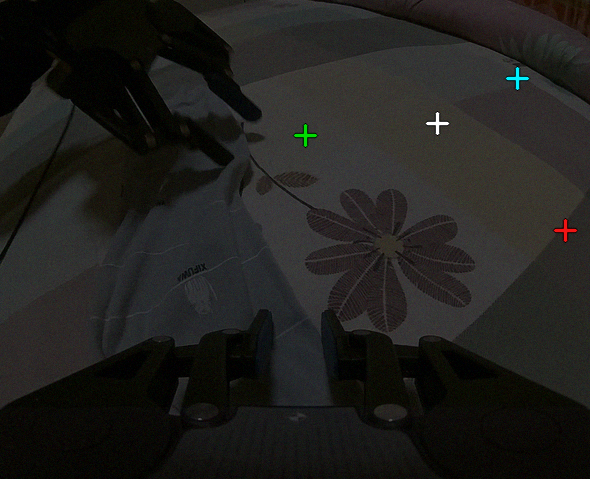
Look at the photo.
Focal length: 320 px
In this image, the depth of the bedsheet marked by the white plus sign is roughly 272 millimetres.
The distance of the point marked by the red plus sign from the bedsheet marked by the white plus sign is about 156 millimetres.
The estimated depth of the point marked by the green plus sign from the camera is 272 millimetres.
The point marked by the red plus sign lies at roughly 176 millimetres from the camera.
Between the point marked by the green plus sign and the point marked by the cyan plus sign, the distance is 383 millimetres.
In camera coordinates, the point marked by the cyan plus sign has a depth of 361 millimetres.
